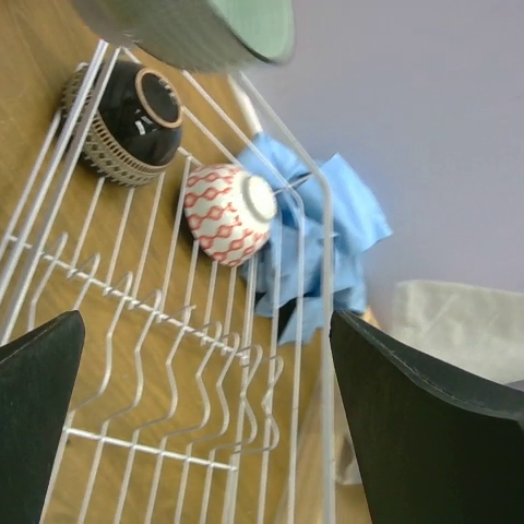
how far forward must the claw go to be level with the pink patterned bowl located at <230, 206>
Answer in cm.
The pink patterned bowl located at <230, 206>: 23.8 centimeters.

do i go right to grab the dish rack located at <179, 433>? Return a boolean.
False

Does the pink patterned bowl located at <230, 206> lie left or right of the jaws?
Easy: right.

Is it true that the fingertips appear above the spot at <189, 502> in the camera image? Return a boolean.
True.

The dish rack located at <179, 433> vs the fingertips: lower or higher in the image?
The dish rack located at <179, 433> is lower in the image.

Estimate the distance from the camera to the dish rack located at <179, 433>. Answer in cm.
Depth: 38.7 centimeters.

